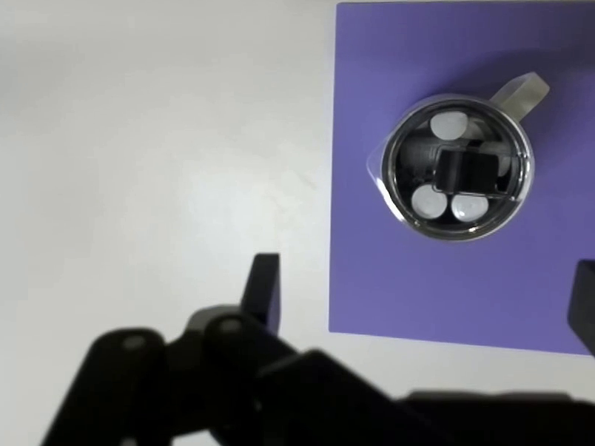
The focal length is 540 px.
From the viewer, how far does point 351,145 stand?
16.51 inches

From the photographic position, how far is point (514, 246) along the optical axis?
41.3 centimetres

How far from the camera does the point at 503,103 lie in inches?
12.21

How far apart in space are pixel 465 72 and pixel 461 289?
6.67 inches

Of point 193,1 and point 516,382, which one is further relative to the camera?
point 516,382

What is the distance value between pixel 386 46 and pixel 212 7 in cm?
13.6

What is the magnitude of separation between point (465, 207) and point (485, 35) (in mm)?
139

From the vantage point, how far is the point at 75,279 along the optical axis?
0.500m

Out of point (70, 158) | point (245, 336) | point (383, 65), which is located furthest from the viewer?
point (70, 158)

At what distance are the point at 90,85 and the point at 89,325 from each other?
0.216 meters

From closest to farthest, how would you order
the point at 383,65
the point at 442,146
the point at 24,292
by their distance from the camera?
1. the point at 442,146
2. the point at 383,65
3. the point at 24,292

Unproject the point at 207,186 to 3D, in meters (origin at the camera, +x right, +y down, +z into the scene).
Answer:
(-0.074, -0.030, 0.452)

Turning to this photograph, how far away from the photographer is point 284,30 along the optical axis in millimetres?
408

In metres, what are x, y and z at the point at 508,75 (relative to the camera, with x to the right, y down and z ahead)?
(0.153, -0.107, 0.384)

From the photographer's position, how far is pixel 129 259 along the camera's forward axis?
1.587ft

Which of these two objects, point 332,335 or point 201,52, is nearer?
point 201,52

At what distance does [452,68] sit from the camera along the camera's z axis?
39.1 centimetres

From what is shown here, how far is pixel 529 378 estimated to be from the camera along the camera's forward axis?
1.446ft

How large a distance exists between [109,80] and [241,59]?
11.2 cm

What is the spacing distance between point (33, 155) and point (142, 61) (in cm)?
13.1

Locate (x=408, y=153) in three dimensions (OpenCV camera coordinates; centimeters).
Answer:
(6.8, -4.2, 32.7)

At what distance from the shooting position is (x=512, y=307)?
16.75 inches

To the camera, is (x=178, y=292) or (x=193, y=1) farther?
(x=178, y=292)
